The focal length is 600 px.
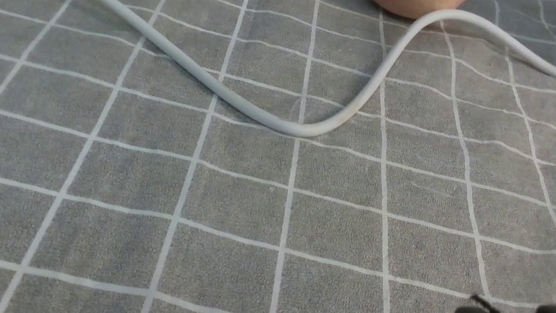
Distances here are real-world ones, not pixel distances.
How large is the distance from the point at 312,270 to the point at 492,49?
0.262m

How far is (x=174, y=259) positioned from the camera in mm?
226

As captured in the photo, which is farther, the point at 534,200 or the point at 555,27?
the point at 555,27

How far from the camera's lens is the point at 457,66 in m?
0.410

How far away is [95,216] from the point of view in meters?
0.228

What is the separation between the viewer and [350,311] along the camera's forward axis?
23.4cm

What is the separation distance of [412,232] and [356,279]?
1.81 inches

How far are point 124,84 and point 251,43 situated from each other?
9.2 centimetres

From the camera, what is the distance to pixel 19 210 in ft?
0.721

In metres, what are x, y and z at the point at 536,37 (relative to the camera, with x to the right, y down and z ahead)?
(0.195, -0.089, 0.465)

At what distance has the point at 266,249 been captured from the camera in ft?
0.798

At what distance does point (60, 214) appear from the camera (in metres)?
0.224

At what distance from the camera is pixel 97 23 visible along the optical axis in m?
0.318

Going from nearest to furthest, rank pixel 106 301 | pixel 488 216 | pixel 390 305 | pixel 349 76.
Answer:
1. pixel 106 301
2. pixel 390 305
3. pixel 488 216
4. pixel 349 76

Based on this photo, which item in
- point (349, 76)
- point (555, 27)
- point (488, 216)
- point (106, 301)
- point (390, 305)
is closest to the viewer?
point (106, 301)

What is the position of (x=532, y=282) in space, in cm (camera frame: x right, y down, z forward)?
(11.7, 5.8, 27.7)

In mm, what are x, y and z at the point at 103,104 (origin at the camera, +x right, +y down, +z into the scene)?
(-79, -23, 276)

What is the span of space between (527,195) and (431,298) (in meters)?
0.107

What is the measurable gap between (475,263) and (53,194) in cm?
18.5

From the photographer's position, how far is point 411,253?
0.269 meters

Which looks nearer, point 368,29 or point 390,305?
point 390,305

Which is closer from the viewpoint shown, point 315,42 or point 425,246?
point 425,246

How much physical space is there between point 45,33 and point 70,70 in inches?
1.16
